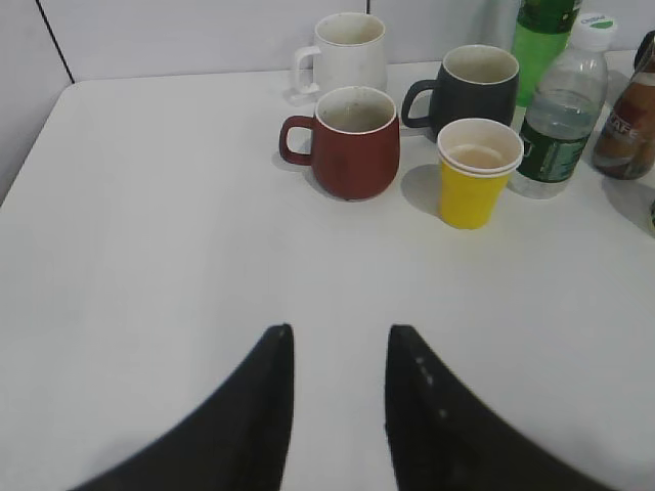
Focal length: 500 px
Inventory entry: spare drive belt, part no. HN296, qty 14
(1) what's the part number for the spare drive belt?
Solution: The spare drive belt is part number HN296.
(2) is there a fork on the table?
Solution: No, there's no fork on the table.
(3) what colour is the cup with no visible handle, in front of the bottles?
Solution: yellow, with a white inside
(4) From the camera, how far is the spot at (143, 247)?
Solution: 46.6 cm
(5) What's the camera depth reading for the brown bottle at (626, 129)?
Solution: 48.4 cm
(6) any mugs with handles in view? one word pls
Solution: Yes
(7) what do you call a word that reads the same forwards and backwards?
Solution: a palindrome
